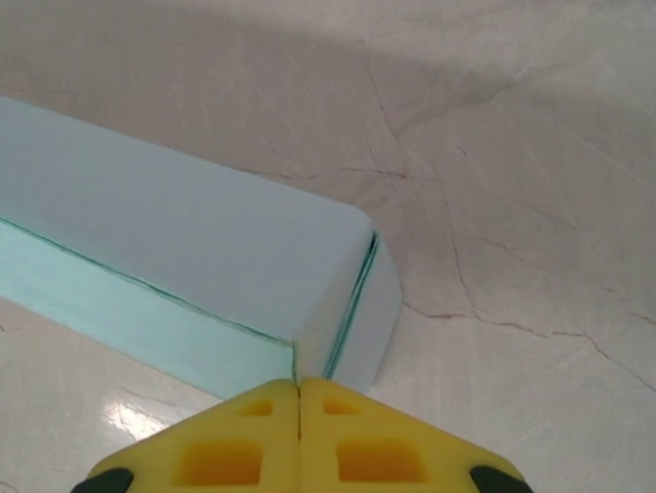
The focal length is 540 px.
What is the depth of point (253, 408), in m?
0.08
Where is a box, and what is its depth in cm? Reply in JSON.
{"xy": [224, 276], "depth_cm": 10.0}
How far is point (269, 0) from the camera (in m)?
0.23
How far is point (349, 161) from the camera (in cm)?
21.2
